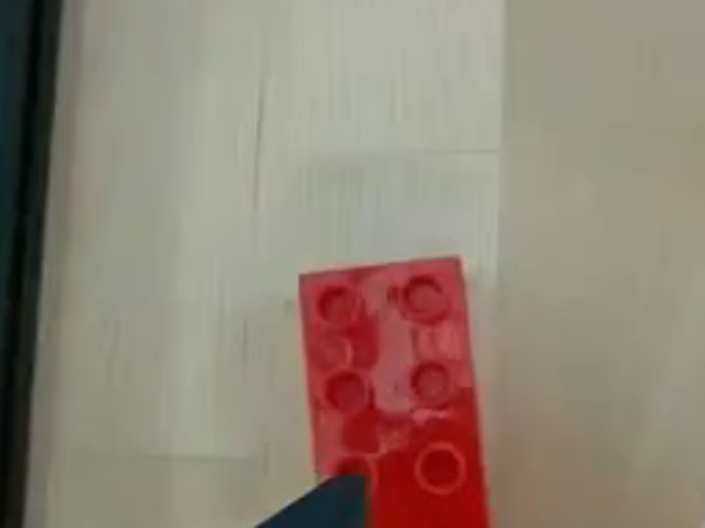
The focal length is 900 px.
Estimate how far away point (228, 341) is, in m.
0.193
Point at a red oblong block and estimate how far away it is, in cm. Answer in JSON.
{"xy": [396, 432], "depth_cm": 16.8}
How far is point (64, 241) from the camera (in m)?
0.197
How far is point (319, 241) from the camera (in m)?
0.194
